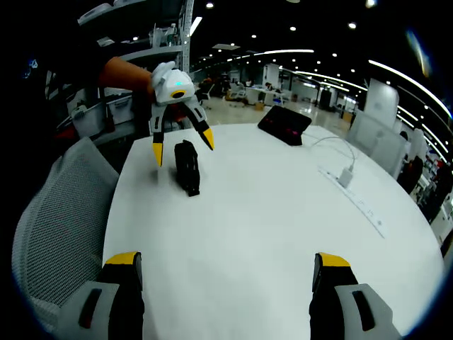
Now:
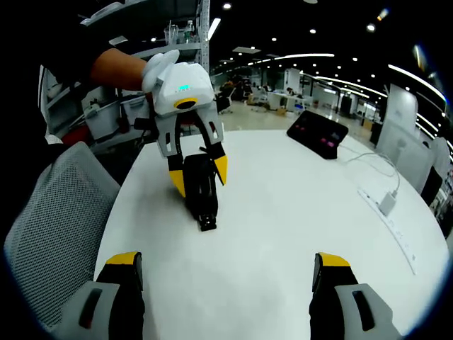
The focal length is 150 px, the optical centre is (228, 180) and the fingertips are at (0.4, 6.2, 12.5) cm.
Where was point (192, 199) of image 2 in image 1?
[182, 173]
